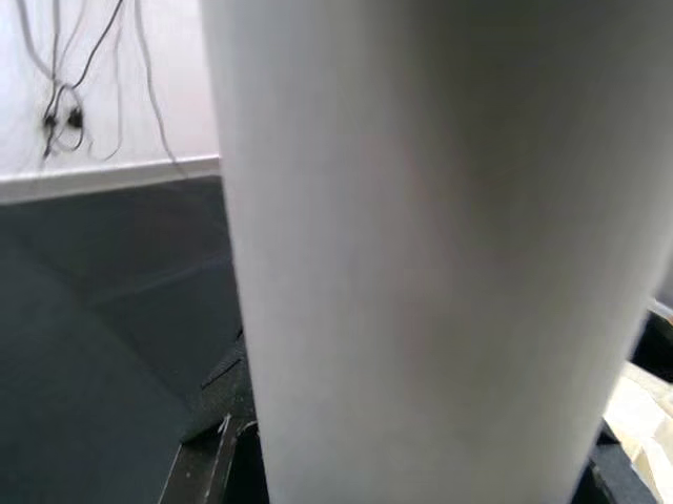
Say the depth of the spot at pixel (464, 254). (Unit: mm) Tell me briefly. It's about 46 mm away.
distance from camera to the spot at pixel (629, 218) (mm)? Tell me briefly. I'd say 45 mm.
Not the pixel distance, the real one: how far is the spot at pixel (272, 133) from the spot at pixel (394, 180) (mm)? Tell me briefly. Estimated: 14 mm.
